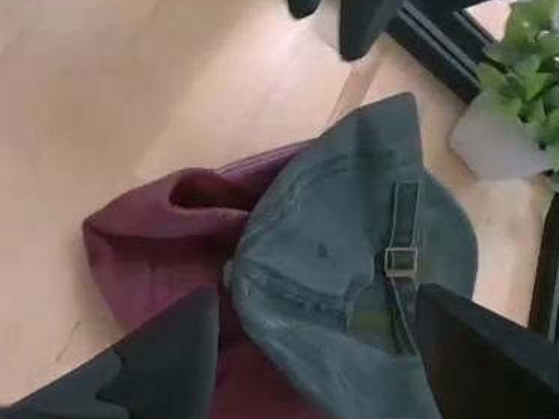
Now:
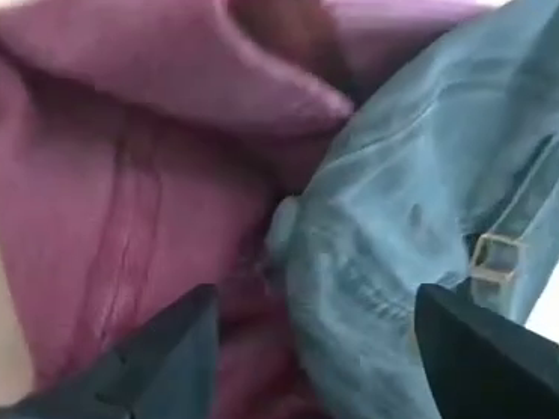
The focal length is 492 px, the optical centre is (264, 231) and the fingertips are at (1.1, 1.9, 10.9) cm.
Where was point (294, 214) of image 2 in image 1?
[231, 268]
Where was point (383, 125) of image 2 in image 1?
[263, 215]
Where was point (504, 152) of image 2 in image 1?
[375, 202]
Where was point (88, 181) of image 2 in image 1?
[140, 275]
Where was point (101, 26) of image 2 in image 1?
[128, 213]
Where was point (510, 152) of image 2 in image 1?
[379, 201]
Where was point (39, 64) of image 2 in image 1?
[110, 232]
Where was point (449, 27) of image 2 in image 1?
[292, 157]
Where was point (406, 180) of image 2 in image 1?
[299, 233]
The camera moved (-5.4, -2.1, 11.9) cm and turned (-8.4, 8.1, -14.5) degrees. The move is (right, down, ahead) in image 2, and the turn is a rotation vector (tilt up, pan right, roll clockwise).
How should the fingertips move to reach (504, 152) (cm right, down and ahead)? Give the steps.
Same point in image 1: (375, 202)
Lens distortion: small
Without the rotation = (375, 202) rotated by (8.4, -8.1, 14.5) degrees = (318, 151)
Disparity in x = 318 − 504 = -186 px
Pixels from centre = 318 − 264 = 54 px
Depth = (focal length × move right − pixels from centre × move ahead) / disparity = (492 × (-5.4) − 54 × 11.9) / (-186) = (-2656.8 − 642.6) / (-186) = -3299.4 / (-186) = 17.7 cm
Right of the camera = (x − centre x) × depth / focal length = (504 − 264) × 17.7 / 492 = 8.6 cm
Down from the camera = (y − centre y) × depth / focal length = (152 − 231) × 17.7 / 492 = -2.8 cm
Offset = (right, down, depth) − fingertips = (8.6, -2.8, 17.7) − (1.1, 1.9, 10.9) = (7.5, -4.7, 6.8) cm
Between the fingers? no
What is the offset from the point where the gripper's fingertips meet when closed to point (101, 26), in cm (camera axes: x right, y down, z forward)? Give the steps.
Same point in image 1: (128, 213)
Lens distortion: small
Without the rotation = (128, 213) rotated by (8.4, -8.1, 14.5) degrees = (65, 92)
Disparity in y = 92 − 26 = 66 px
Pixels from centre = 92 − 231 = -139 px
Depth = (focal length × move down − pixels from centre × move ahead) / disparity = (492 × (-2.1) − (-139) × 11.9) / 66 = (-1033.2 − (-1654.1)) / 66 = 620.9 / 66 = 9.4 cm
Right of the camera = (x − centre x) × depth / focal length = (101 − 264) × 9.4 / 492 = -3.1 cm
Down from the camera = (y − centre y) × depth / focal length = (26 − 231) × 9.4 / 492 = -3.9 cm
Offset = (right, down, depth) − fingertips = (-3.1, -3.9, 9.4) − (1.1, 1.9, 10.9) = (-4.2, -5.8, -1.5) cm
Between the fingers? no
